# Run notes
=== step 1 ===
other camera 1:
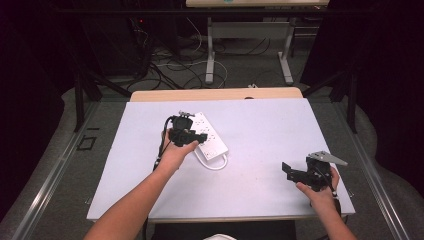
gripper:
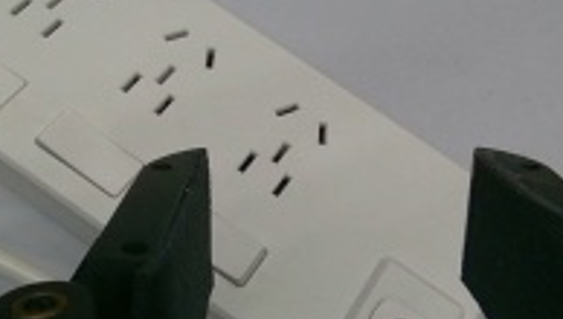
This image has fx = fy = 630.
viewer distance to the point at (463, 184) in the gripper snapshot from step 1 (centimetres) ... 20.0
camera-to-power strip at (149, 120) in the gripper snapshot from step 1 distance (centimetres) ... 19.3
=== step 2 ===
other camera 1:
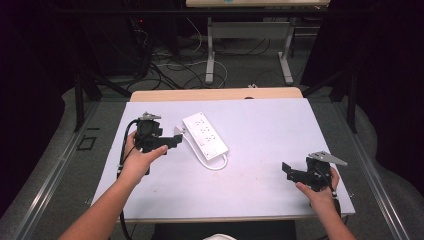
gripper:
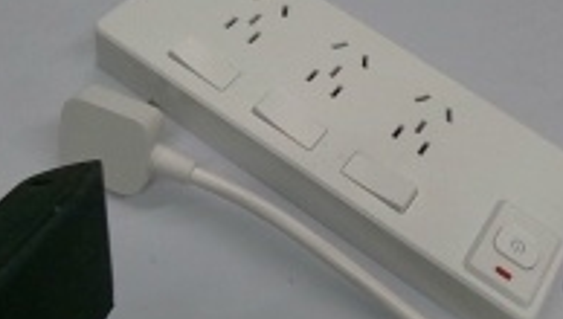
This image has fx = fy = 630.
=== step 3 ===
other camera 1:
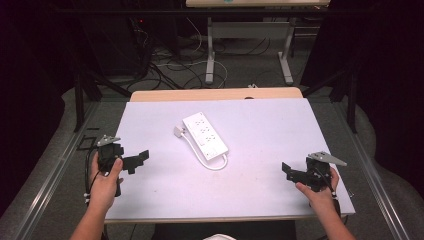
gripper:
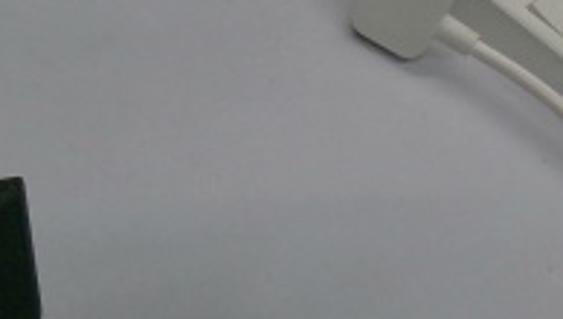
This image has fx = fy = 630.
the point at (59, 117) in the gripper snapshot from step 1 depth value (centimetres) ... 18.8
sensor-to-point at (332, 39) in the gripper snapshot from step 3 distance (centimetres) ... 28.2
